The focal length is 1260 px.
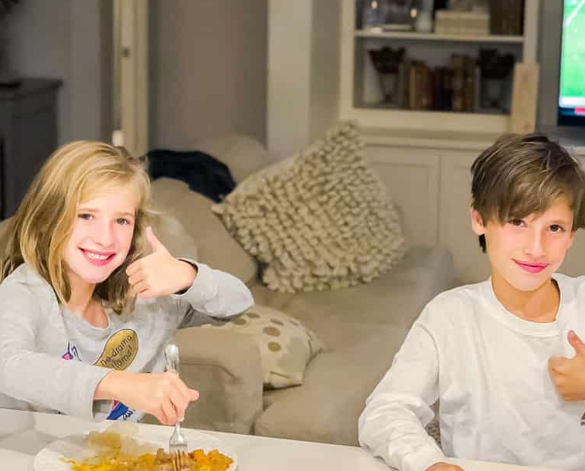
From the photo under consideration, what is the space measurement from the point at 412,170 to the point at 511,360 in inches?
132

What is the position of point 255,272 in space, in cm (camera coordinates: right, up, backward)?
(-11, -11, -381)

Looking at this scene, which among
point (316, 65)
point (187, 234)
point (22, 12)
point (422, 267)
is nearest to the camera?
point (187, 234)

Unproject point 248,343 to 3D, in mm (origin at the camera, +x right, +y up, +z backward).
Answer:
(-94, -230, -2686)

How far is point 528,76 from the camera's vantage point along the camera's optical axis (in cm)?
509

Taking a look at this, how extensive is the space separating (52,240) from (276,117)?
316cm

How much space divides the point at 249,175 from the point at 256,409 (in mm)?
1523

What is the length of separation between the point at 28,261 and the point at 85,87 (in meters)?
4.28

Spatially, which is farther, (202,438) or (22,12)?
(22,12)

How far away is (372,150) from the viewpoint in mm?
5134

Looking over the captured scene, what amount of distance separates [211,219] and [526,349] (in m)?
1.97

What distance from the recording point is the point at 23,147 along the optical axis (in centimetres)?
575

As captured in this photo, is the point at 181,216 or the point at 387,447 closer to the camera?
the point at 387,447

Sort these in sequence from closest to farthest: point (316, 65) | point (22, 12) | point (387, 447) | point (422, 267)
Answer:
point (387, 447) → point (422, 267) → point (316, 65) → point (22, 12)

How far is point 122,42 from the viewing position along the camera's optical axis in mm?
6561

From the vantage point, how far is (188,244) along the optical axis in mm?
3232

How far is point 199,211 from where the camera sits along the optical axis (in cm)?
367

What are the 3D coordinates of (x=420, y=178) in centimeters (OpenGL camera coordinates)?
(52, 23, -513)

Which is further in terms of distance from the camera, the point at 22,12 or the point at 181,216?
the point at 22,12

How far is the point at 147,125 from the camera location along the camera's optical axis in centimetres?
655

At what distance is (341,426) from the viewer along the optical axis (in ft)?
9.05

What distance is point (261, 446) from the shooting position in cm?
171

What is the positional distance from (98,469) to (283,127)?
343 cm
